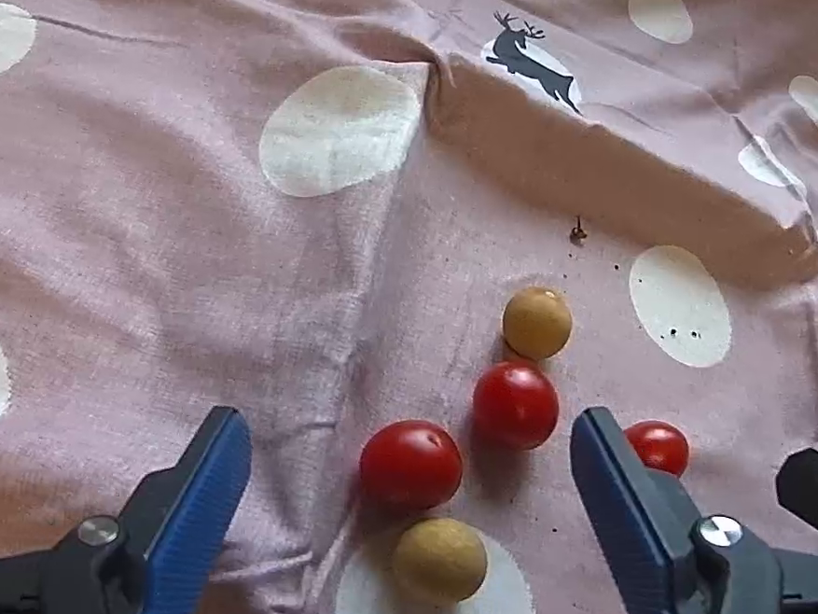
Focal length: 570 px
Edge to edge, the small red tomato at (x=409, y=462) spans 30 millimeters.
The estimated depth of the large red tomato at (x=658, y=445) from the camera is 185 millimeters.
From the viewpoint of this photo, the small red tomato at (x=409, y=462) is 155 millimeters away.
